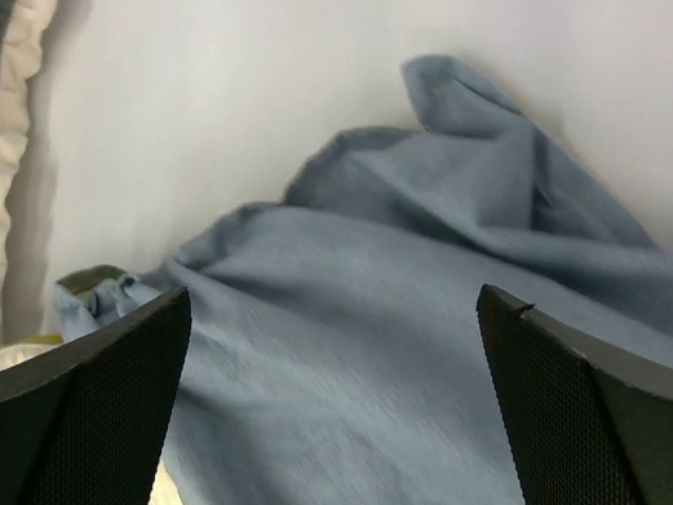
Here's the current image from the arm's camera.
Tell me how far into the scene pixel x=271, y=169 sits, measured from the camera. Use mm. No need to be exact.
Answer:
About 430 mm.
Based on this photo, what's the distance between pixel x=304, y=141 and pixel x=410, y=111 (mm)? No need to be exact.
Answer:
About 92 mm.
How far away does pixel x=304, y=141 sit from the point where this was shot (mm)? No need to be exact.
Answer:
About 419 mm.
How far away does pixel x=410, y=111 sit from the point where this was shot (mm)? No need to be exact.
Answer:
About 384 mm.
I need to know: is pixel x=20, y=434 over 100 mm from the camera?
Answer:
No.
